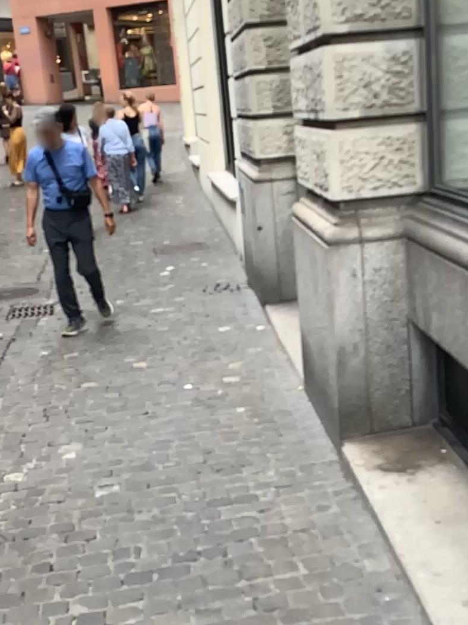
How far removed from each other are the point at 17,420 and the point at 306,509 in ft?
6.63

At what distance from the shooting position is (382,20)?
3547 mm

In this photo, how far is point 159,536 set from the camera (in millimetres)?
3331

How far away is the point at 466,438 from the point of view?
11.6 ft

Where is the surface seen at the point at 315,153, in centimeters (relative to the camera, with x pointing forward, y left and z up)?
(384, -34, 65)

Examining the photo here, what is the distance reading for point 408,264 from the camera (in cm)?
373

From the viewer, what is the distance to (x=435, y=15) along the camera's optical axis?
3620mm

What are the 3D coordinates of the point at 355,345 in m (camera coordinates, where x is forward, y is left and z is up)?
(3.79, -0.50, -0.13)

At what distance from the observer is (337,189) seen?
149 inches

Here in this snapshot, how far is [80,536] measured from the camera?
134 inches

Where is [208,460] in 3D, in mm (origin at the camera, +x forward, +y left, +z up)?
(4044, 109, -644)

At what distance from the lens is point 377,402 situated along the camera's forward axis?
3.88 m

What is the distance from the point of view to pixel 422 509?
3210 millimetres
